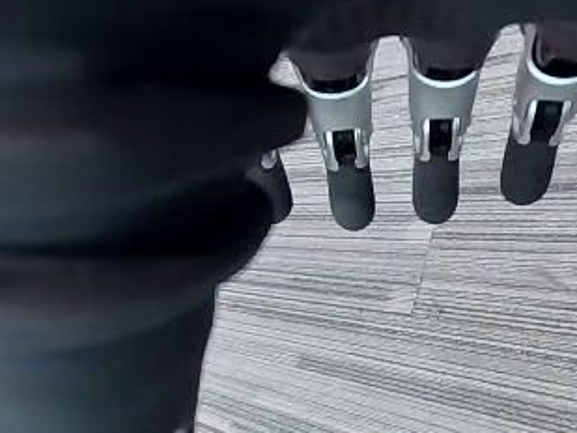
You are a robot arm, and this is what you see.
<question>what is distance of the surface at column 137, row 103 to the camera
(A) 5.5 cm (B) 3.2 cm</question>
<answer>(A) 5.5 cm</answer>
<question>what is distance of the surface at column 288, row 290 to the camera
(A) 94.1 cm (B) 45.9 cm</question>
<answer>(A) 94.1 cm</answer>
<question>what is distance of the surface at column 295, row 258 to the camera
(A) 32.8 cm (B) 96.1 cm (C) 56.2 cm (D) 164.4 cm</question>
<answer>(B) 96.1 cm</answer>
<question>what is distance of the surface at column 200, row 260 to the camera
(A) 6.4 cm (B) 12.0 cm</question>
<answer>(A) 6.4 cm</answer>
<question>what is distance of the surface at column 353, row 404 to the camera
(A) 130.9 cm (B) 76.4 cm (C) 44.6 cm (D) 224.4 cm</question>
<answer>(B) 76.4 cm</answer>
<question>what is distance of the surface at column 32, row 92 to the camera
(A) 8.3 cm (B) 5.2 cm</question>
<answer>(B) 5.2 cm</answer>
